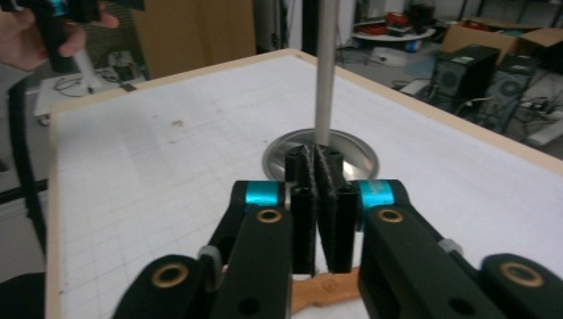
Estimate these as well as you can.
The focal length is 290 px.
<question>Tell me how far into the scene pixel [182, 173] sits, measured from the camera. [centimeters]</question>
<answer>The camera is 36.5 centimeters from pixel [182, 173].</answer>
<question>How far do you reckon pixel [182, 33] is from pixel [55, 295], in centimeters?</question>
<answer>Straight line: 184.9 centimeters.</answer>
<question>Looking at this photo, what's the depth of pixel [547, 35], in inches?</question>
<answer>Maybe 79.8 inches.</answer>
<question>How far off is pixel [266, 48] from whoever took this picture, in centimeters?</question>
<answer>Maybe 251.7 centimeters.</answer>
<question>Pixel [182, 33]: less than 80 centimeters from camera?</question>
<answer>no</answer>
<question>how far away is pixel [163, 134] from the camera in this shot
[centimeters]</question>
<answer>That's 44.1 centimeters.</answer>
